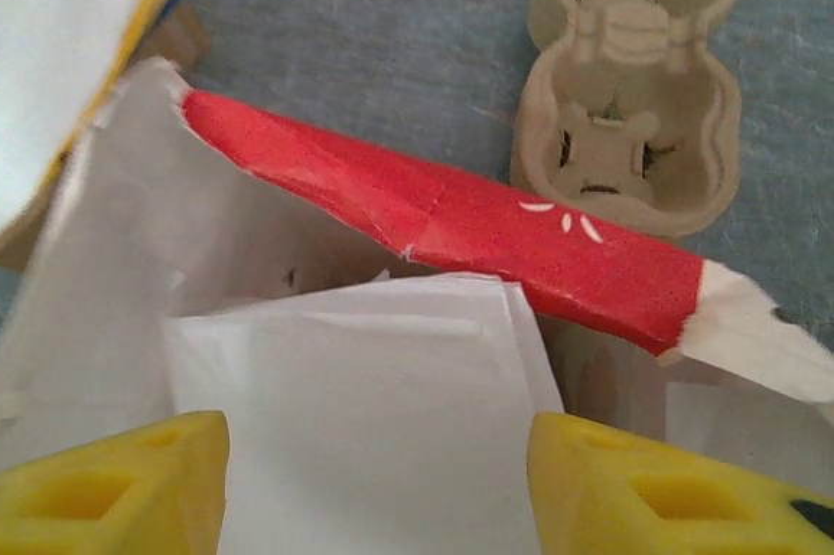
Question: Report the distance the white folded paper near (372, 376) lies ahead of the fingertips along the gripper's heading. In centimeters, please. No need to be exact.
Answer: 3 cm from the fingertips.

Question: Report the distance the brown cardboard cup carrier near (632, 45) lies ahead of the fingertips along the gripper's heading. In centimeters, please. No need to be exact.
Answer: 23 cm from the fingertips.

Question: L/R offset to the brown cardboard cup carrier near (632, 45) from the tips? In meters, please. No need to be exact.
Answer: 0.13 m to the right to line up with the brown cardboard cup carrier near (632, 45).

